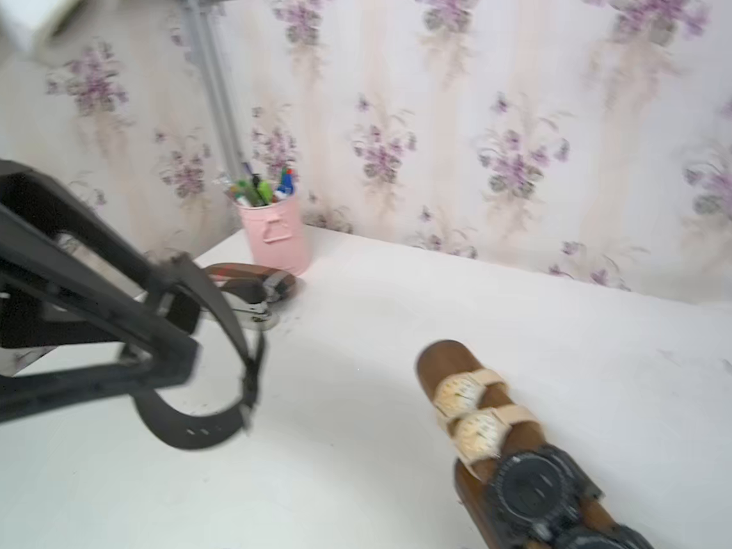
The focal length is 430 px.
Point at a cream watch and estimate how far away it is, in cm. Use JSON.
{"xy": [459, 392], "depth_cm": 32.8}
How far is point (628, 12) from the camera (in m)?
0.445
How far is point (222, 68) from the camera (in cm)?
77.5
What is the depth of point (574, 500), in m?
0.243
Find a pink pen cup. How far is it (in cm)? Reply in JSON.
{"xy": [271, 224], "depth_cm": 61.9}
